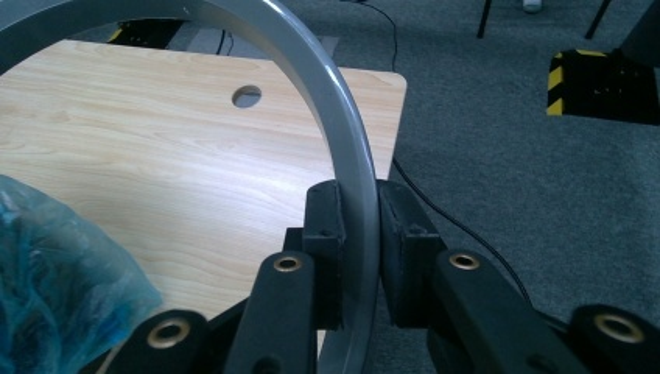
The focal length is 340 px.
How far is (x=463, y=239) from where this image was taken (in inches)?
42.15

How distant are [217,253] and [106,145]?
0.922 feet

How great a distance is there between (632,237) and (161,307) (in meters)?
1.282

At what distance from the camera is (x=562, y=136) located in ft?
3.948

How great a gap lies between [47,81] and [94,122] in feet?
0.551

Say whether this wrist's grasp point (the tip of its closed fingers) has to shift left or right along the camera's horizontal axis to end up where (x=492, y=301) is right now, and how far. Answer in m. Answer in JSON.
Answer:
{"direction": "right", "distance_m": 0.020}

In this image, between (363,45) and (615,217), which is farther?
(363,45)

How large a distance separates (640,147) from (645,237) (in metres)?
0.340

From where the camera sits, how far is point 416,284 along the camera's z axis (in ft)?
0.259

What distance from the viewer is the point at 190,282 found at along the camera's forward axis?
417mm

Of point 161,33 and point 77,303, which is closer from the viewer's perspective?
point 77,303

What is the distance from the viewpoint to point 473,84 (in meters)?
1.352

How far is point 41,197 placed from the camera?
1.063 feet

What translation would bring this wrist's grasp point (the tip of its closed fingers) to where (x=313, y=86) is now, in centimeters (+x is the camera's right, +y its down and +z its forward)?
(-1.4, -4.4, 0.6)

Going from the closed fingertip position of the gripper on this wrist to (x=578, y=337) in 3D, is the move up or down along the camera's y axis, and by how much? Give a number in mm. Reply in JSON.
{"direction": "down", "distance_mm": 18}

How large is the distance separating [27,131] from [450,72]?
1.363 m

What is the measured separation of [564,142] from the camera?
1190 mm

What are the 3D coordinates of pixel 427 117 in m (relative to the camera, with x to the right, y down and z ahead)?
(0.380, -0.272, 1.300)

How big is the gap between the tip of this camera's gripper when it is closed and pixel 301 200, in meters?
0.345

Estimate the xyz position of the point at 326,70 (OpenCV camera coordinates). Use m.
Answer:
(-0.001, -0.040, 0.114)

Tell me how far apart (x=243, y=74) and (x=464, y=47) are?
1213 mm

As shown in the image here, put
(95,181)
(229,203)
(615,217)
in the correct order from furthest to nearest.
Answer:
1. (615,217)
2. (95,181)
3. (229,203)

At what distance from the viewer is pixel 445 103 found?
132.3 cm

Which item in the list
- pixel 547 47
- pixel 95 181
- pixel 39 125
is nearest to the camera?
pixel 95 181

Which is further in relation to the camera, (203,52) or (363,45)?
(203,52)

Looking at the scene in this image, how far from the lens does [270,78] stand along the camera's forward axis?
568mm

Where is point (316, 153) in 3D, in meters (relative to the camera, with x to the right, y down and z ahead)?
(-0.017, -0.050, 0.487)
